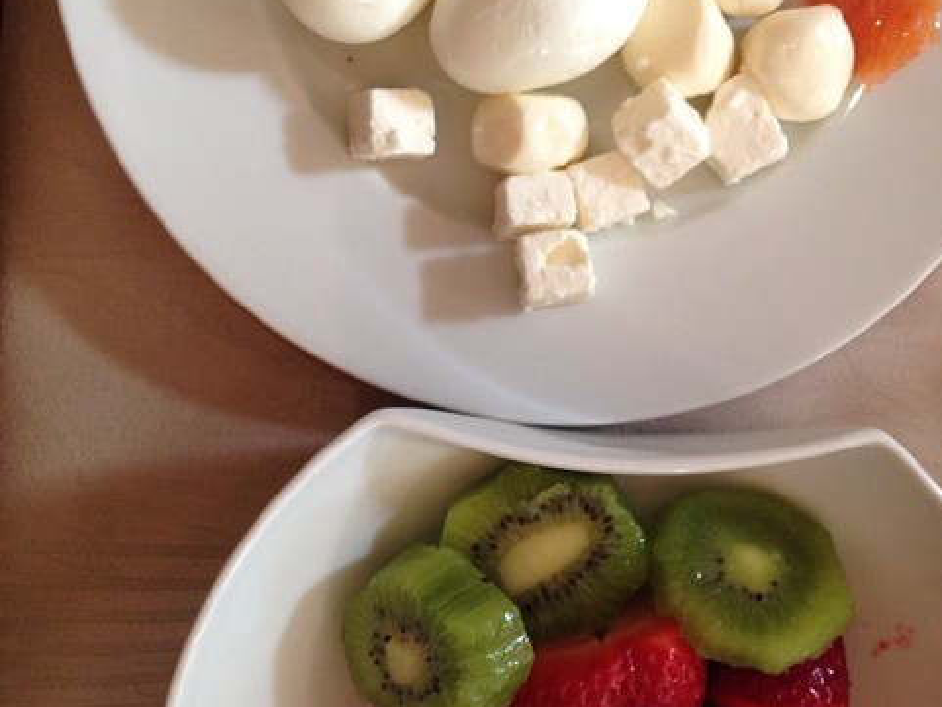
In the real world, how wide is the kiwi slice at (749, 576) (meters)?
0.048 m.
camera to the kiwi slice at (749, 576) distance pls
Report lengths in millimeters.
418 mm.
